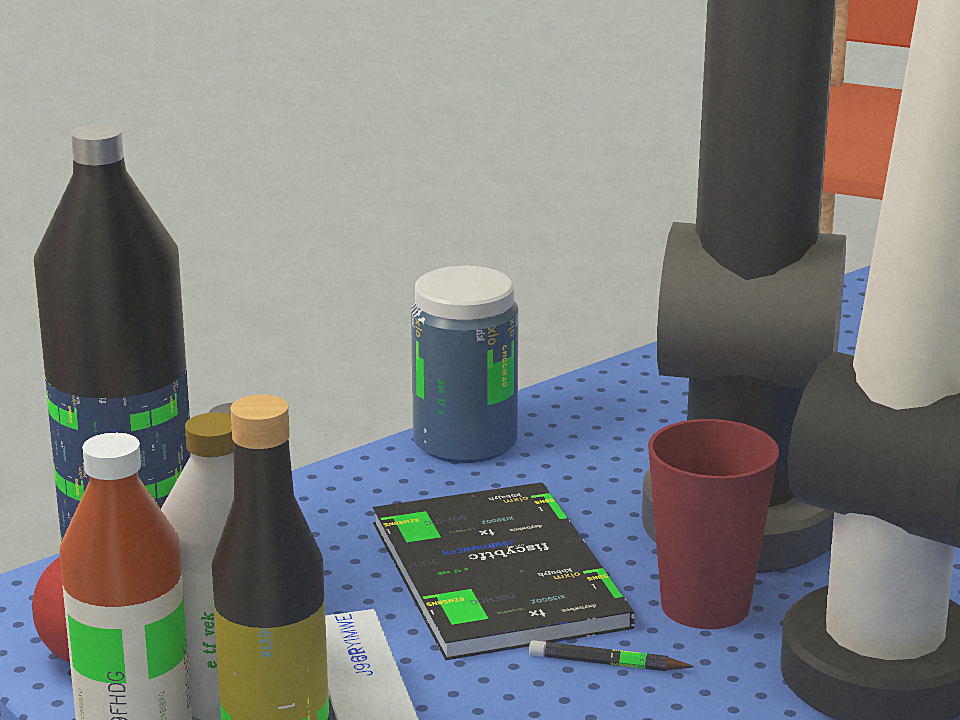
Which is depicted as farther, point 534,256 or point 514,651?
point 534,256

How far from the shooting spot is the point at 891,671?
47.55 inches

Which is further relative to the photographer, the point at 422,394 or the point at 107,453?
the point at 422,394

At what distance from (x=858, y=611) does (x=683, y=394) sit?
17.18 inches

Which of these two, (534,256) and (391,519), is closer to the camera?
(391,519)

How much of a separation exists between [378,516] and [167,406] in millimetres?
200

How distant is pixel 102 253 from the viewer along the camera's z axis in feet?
4.052

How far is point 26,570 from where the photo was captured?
4.540 ft

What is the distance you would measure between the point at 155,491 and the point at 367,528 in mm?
186

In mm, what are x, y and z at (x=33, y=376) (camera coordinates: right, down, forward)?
(-710, 26, 3299)

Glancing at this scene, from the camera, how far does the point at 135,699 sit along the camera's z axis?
3.735 ft

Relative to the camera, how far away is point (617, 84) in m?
4.723

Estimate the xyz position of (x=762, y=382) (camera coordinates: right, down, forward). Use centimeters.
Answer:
(18.4, 1.5, 134.8)

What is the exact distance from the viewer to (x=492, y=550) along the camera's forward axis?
1380 mm

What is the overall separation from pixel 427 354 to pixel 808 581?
0.320m

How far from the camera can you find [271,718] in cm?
112.6

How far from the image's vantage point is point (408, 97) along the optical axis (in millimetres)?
4637
